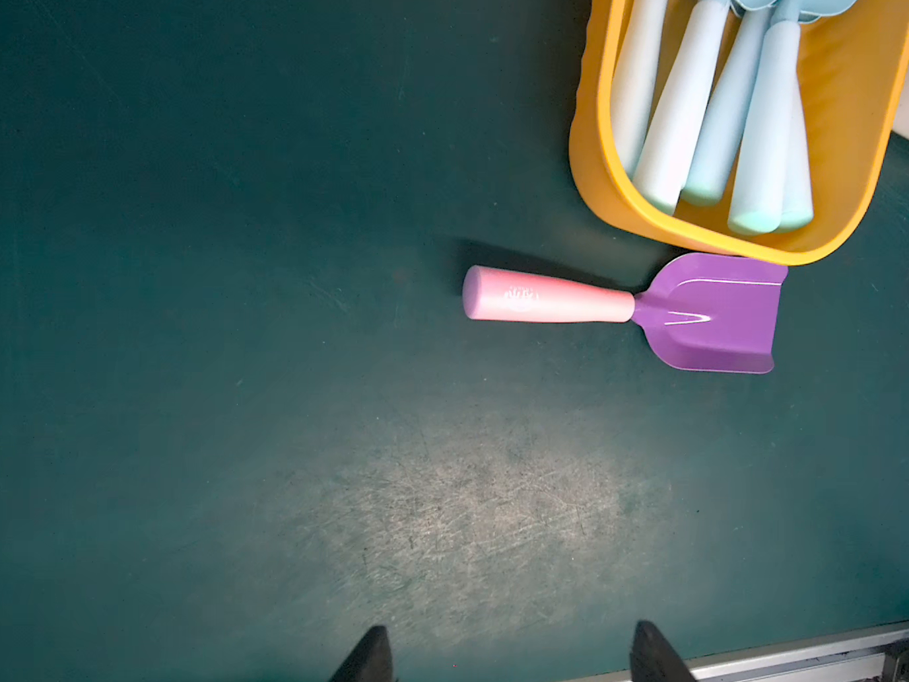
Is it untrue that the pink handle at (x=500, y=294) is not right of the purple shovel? No
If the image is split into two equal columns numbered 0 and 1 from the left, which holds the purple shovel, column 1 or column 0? Column 1
